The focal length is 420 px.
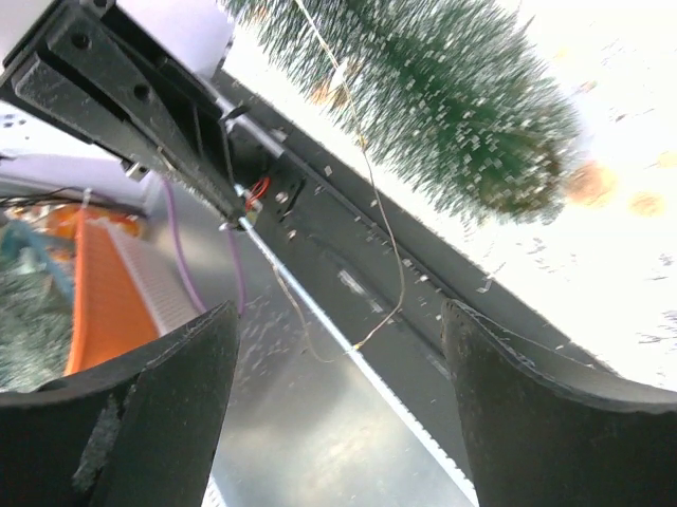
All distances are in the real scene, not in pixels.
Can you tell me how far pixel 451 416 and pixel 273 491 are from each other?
28.4 centimetres

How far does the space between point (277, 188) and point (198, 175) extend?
1.173ft

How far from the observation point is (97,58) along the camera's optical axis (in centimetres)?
19.4

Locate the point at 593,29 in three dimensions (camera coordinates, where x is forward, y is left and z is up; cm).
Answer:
(34.8, -21.3, 19.5)

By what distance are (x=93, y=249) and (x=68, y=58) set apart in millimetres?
488

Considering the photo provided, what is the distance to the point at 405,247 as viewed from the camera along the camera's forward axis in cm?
45.3

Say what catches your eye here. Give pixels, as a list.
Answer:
- thread (400, 266)

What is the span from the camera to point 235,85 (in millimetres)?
691

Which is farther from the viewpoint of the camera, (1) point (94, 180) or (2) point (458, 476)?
(1) point (94, 180)

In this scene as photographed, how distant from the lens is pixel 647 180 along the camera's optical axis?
1.034ft

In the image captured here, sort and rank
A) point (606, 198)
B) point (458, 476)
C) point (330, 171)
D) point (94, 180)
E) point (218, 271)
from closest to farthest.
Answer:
point (606, 198) → point (458, 476) → point (330, 171) → point (218, 271) → point (94, 180)

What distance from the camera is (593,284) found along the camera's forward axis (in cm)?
33.3

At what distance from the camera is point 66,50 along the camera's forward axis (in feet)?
0.616

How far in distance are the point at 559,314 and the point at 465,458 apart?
159mm

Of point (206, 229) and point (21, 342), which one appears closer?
point (21, 342)

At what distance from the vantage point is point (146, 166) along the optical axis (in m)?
0.228

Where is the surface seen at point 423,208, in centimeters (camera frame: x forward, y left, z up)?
(43.9, -8.6, 5.2)

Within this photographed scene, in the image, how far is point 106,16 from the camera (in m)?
0.208
